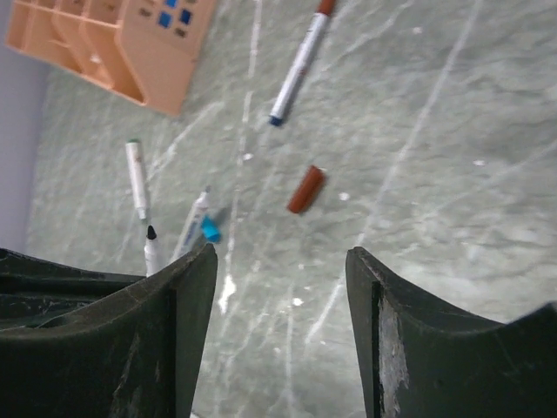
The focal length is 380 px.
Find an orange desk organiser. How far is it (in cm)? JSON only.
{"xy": [94, 44], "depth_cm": 40.7}
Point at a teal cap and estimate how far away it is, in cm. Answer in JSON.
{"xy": [211, 230], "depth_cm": 36.7}
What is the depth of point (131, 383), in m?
0.075
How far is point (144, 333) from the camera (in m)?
0.082
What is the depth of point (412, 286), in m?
0.099
